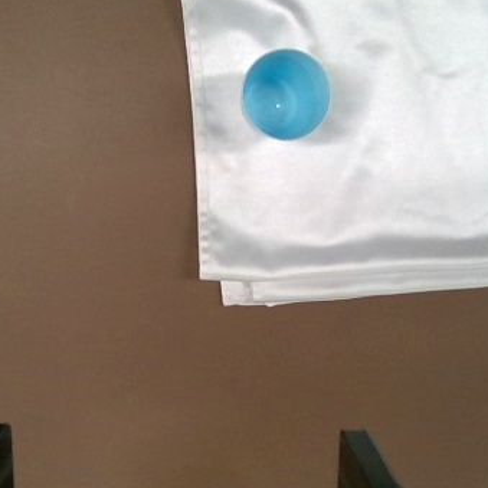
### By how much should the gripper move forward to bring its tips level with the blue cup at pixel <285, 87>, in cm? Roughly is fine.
31 centimetres.

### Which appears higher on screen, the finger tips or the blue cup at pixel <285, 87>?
The blue cup at pixel <285, 87>.

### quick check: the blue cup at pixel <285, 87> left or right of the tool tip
Right.

